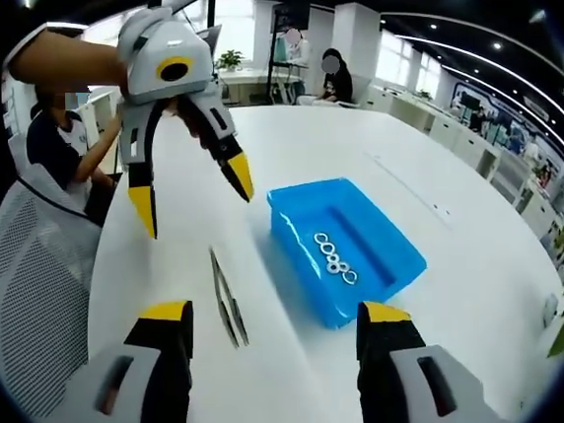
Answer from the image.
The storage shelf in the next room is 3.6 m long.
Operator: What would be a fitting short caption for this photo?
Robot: Grippers at work over a white table
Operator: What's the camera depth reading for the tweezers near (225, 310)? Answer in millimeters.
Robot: about 184 millimeters
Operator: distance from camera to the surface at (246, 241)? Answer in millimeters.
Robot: about 254 millimeters
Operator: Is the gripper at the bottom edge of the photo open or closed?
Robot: The gripper is open, with its two fingers spread apart.
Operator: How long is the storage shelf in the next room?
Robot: The storage shelf is 3.6 m long.
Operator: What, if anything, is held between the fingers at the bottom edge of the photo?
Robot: Nothing is held between those fingers.
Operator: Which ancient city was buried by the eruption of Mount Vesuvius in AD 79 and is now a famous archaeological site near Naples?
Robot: Pompeii
